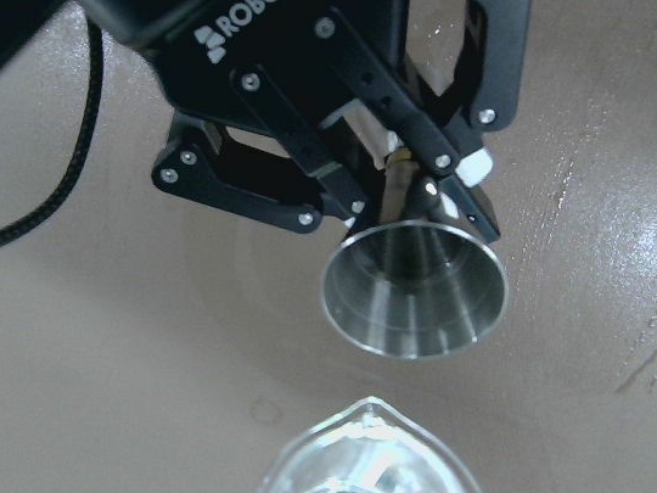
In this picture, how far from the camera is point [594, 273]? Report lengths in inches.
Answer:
I'd estimate 15.3 in.
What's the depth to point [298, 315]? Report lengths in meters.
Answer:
Point [298, 315] sits about 0.452 m away.
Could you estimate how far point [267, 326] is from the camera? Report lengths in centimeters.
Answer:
46.4 cm.
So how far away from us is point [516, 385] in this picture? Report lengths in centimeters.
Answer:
Maybe 44.2 cm.
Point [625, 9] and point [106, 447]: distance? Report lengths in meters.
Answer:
Close to 0.582 m.
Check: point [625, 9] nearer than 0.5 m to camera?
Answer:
Yes
